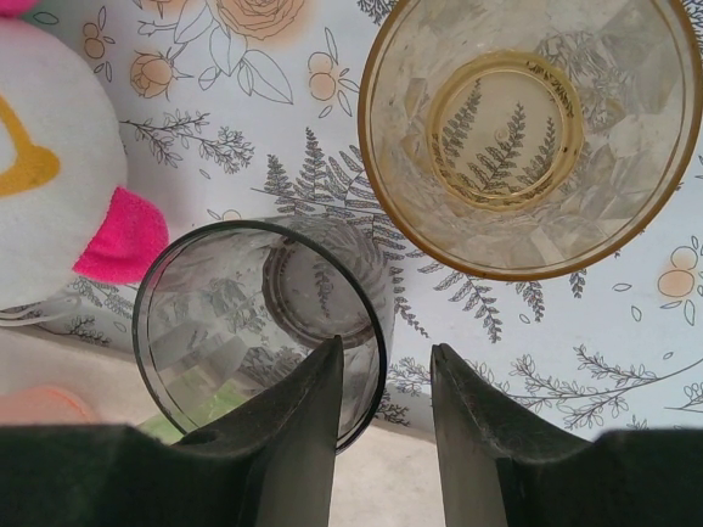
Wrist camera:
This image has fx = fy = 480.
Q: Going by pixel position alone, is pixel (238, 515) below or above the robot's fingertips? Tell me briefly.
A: In the photo, pixel (238, 515) is below the robot's fingertips.
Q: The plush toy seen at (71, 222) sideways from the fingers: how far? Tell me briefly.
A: Looks like 10.9 centimeters left.
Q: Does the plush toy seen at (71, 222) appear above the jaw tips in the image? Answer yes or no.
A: Yes.
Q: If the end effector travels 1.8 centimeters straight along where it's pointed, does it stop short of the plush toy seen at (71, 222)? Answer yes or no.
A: yes
